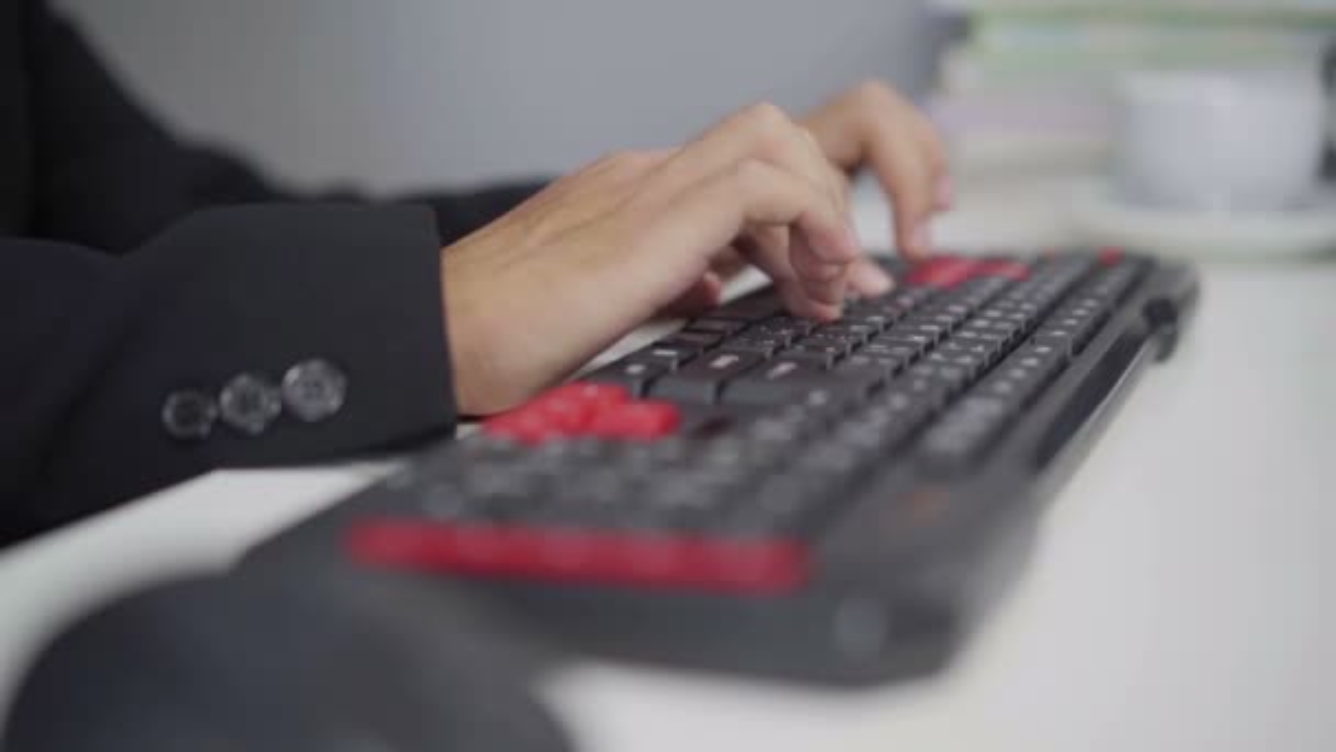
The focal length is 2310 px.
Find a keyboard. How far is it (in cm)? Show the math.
Pixel: (781, 473)
Opposite edges: (253, 566), (1170, 348)
Span in the image = √((1170 - 253)² + (566 - 348)²) = 943 px
Actual span ≈ 22.3 cm
Depth = focal length · actual span / span in the image = 2310 · 22.3 / 943 = 54.6 cm
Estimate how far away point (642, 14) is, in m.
1.254
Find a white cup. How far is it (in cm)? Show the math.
Pixel: (1220, 139)
Opposite edges: (1117, 146), (1326, 133)
Span in the image = √((1326 - 1117)² + (146 - 133)²) = 209 px
Actual span ≈ 9.4 cm
Depth = focal length · actual span / span in the image = 2310 · 9.4 / 209 = 103.9 cm
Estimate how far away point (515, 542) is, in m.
0.516
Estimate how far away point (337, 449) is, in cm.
65.8
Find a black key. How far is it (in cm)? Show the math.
Pixel: (704, 377)
Opposite edges: (653, 394), (759, 357)
Span in the image = √((759 - 653)² + (394 - 357)²) = 112 px
Actual span ≈ 3.1 cm
Depth = focal length · actual span / span in the image = 2310 · 3.1 / 112 = 63.9 cm
